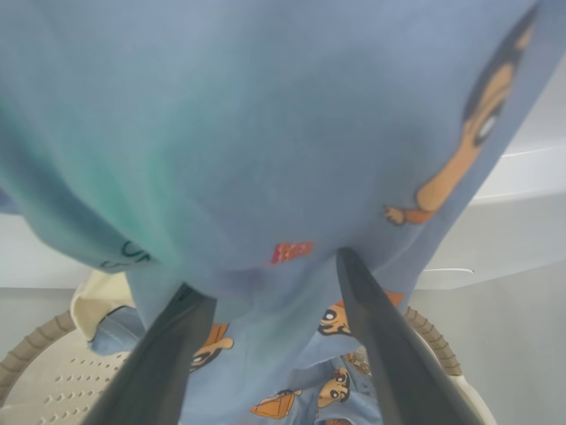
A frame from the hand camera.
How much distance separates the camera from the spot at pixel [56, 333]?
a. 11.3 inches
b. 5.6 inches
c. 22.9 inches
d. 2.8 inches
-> b.
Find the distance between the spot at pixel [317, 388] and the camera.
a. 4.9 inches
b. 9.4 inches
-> b.
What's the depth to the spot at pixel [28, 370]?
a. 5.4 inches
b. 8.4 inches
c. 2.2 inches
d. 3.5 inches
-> a.
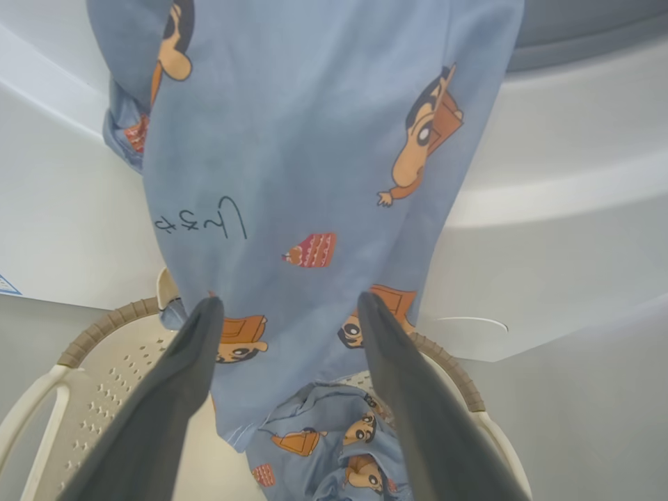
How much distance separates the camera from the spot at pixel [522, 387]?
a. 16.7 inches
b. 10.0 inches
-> a.
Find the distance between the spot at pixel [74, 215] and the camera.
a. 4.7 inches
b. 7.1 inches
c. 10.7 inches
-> b.
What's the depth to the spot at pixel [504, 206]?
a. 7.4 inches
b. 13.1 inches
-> a.
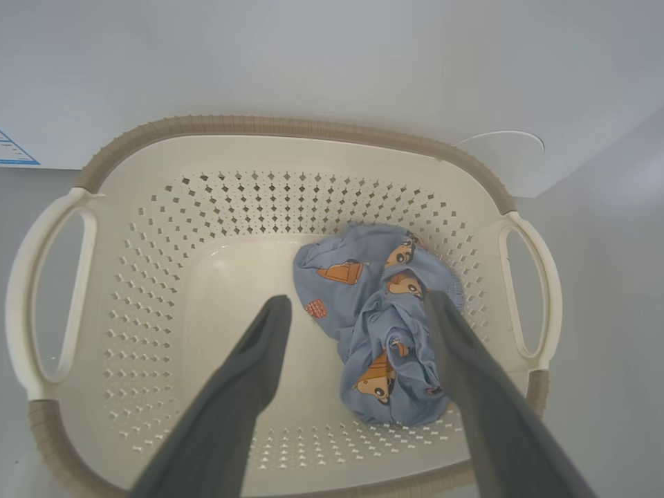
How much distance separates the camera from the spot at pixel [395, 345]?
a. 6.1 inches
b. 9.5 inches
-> b.
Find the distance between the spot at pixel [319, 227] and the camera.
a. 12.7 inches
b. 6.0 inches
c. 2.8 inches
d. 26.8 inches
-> a.
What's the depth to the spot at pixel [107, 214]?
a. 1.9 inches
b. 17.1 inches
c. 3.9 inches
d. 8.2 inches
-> d.
